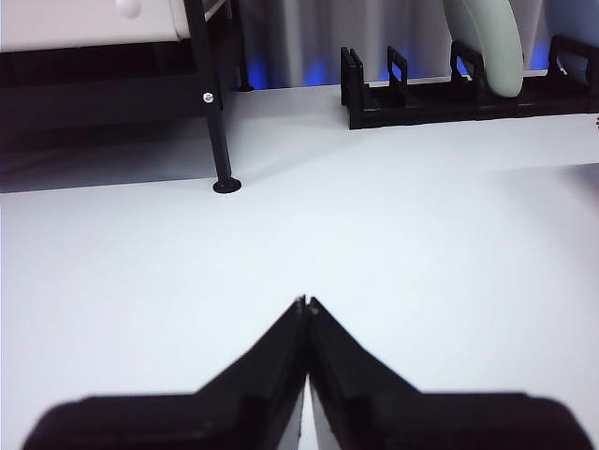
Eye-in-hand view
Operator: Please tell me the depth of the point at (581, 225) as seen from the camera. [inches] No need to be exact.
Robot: 13
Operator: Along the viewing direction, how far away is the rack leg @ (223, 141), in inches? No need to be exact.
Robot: 16
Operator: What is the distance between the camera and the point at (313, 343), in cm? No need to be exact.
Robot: 10
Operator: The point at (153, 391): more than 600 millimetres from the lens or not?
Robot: no
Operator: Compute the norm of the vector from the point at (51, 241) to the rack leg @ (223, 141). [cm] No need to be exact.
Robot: 18
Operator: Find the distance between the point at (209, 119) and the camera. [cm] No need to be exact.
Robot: 39
